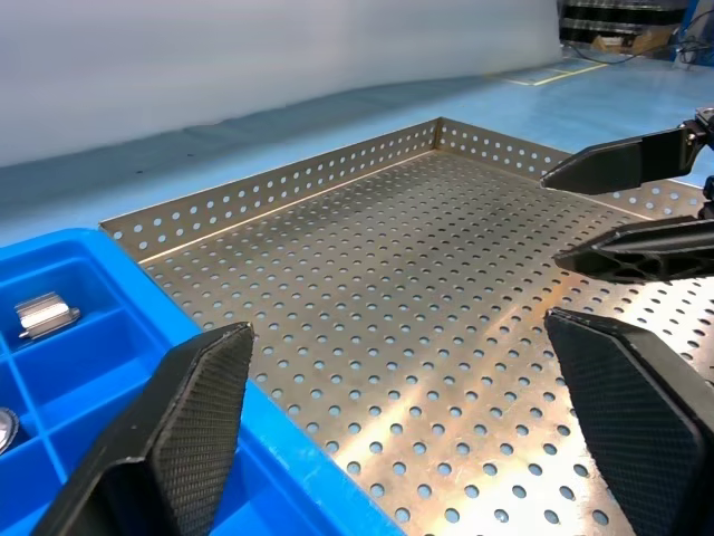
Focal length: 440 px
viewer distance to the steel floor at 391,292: 32 centimetres
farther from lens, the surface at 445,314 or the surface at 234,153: the surface at 234,153
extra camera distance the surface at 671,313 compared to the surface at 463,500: 11 centimetres
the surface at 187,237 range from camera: 37 centimetres
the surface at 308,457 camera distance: 15 centimetres
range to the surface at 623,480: 8 centimetres
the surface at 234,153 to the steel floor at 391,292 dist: 32 centimetres
